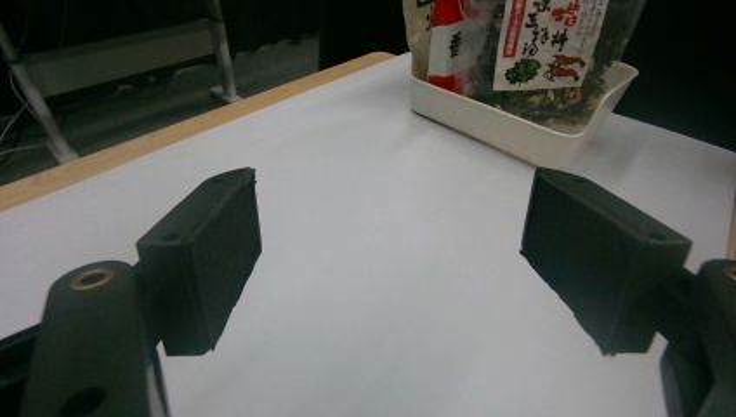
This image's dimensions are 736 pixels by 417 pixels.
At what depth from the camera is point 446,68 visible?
0.446m

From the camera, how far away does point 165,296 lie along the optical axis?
7.1 cm

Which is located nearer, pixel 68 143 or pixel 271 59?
pixel 68 143

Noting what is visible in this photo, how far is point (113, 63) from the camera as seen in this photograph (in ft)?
4.929

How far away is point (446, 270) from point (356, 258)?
0.242ft

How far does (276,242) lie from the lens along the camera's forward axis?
0.317 metres

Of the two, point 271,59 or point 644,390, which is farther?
point 271,59

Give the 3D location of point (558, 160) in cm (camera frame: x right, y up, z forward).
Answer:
(20.7, 5.3, 41.0)

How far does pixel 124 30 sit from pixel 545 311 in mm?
2172

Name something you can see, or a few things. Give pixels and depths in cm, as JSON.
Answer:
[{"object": "bin", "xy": [537, 145], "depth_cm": 40.9}]

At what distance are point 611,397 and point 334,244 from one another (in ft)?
0.721

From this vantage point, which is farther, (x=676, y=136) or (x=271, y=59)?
(x=271, y=59)

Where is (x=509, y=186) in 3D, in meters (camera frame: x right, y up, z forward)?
(0.149, 0.023, 0.398)

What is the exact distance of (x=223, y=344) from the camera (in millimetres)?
246

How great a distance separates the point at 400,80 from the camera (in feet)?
1.981

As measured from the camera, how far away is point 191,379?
227mm

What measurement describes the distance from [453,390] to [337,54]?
155.1 centimetres

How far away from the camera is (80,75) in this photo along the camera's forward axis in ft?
4.703
